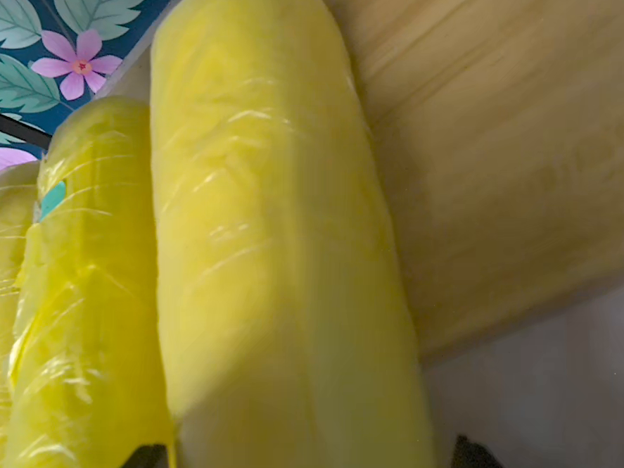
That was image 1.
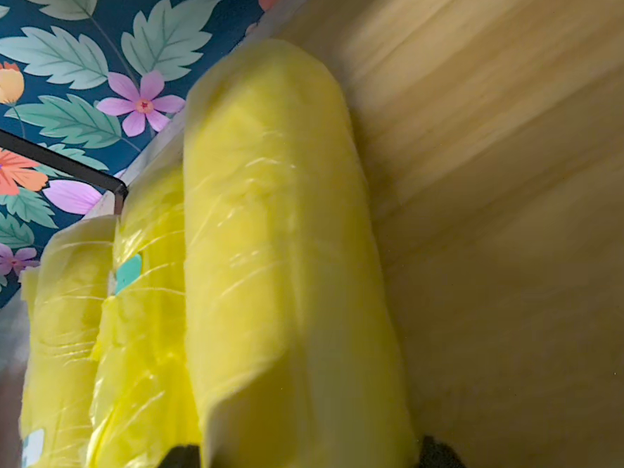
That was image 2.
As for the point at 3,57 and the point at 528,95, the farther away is the point at 3,57.
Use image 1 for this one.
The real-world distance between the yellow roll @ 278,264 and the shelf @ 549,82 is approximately 7 cm.
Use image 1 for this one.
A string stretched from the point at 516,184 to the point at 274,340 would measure 6 cm.
